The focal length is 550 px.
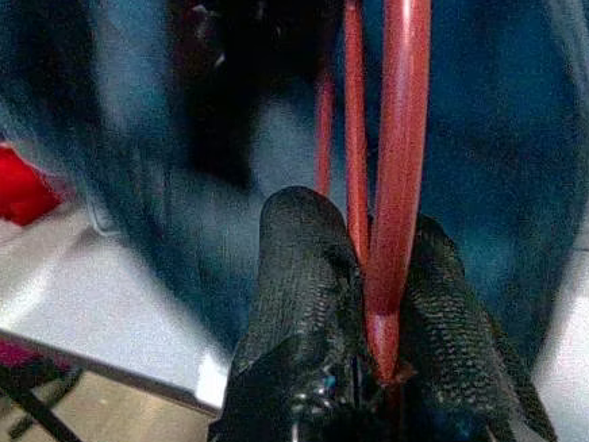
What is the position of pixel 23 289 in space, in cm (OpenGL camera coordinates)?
(-19.8, -5.0, -40.9)

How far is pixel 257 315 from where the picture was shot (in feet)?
0.217

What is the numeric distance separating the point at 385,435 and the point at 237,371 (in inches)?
0.69

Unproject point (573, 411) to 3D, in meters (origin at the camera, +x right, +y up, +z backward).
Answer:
(0.101, -0.069, -0.198)

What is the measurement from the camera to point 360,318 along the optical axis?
65mm

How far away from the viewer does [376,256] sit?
0.206 ft

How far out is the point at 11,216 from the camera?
496 millimetres

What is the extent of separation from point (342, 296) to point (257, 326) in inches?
0.41

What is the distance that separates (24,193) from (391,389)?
49.7 centimetres

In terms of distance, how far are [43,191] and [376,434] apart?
19.61 inches

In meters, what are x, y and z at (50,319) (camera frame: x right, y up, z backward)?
(-0.160, -0.064, -0.369)

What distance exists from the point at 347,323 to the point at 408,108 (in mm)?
24

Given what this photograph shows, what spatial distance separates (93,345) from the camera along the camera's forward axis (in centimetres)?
33.1

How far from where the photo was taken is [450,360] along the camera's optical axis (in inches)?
2.28

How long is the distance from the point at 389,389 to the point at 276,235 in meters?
0.027

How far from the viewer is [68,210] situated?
0.487 m

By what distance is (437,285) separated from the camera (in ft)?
0.217

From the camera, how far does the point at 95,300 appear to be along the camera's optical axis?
36.5cm
